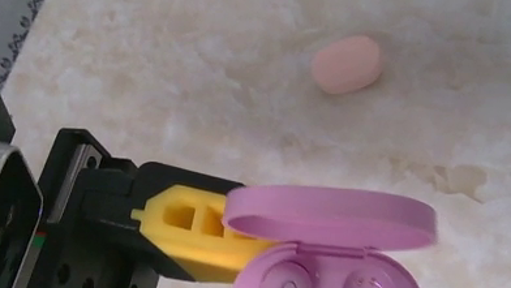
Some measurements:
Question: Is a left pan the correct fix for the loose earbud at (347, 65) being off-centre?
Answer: No.

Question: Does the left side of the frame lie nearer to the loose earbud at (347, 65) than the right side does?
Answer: No.

